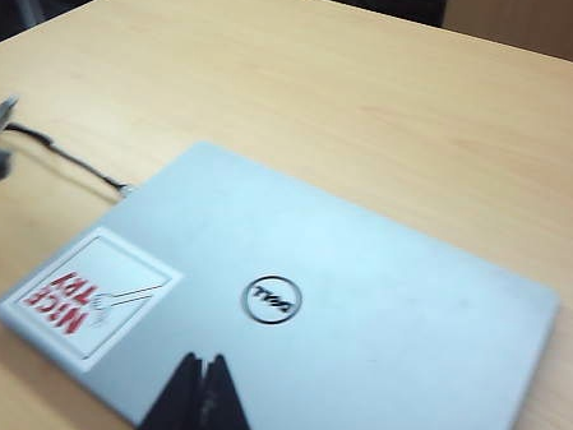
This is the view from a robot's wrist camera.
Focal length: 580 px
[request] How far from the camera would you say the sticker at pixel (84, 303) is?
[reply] 40.3 cm.
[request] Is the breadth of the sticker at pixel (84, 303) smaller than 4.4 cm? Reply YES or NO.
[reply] NO.
